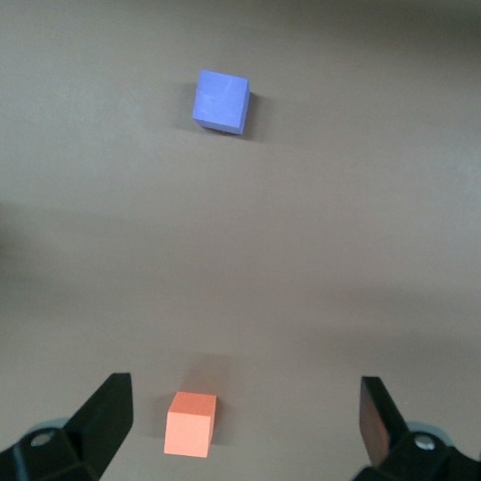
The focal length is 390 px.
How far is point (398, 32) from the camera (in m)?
0.527
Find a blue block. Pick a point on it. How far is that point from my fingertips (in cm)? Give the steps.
Where the fingertips would meet: at (249, 383), depth ≈ 16.4 cm
Blue block: at (222, 97), depth ≈ 47.6 cm
Forward = object depth - fingertip depth = 47.6 - 16.4 = 31.2 cm
Right of the fingertips ≈ -5.3 cm
Down from the fingertips ≈ -23.7 cm
Distance = √(forward² + right² + down²) = √(31.2² + (-5.3)² + (-23.7)²) = 39.5 cm
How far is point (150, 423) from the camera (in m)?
0.591
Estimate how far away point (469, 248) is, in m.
0.565
